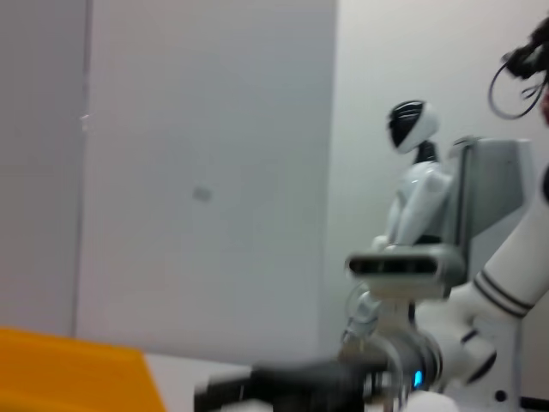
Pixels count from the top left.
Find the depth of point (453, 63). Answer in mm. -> Close to 2532 mm.
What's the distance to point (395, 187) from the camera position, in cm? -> The camera is 260.2 cm from point (395, 187).
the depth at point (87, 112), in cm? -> It's roughly 87.2 cm from the lens.
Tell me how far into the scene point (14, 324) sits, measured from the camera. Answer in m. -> Approximately 0.778 m.
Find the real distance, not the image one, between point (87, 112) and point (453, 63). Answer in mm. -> Looks like 2108 mm.
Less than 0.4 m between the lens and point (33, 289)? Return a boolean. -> False
